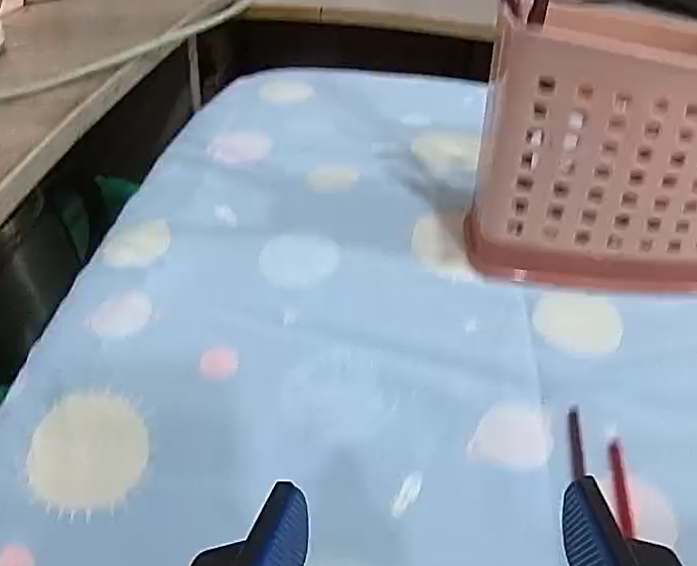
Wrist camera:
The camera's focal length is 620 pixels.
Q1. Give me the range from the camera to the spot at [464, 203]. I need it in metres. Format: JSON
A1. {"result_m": 0.392}

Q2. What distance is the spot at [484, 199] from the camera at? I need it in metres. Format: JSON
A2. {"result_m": 0.324}

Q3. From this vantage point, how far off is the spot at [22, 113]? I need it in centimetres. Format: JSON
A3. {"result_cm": 36.5}

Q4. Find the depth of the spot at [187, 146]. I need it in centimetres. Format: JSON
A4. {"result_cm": 44.4}

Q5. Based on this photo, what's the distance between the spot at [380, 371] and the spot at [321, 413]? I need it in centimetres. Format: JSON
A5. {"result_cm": 3.6}

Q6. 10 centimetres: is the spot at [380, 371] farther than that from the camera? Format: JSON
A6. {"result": true}

